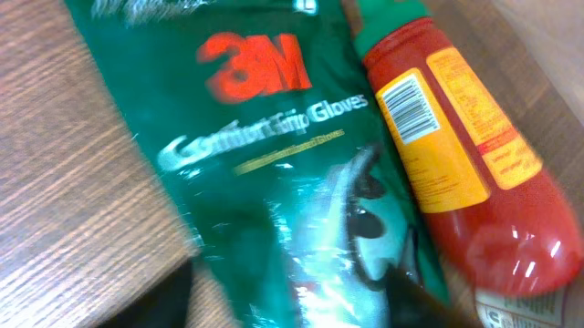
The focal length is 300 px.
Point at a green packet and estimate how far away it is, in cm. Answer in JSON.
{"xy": [234, 73], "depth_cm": 15.8}
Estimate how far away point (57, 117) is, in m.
0.144
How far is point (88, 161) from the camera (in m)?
0.146
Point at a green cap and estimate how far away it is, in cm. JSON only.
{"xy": [381, 15], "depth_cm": 17.0}
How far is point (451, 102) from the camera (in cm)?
15.5
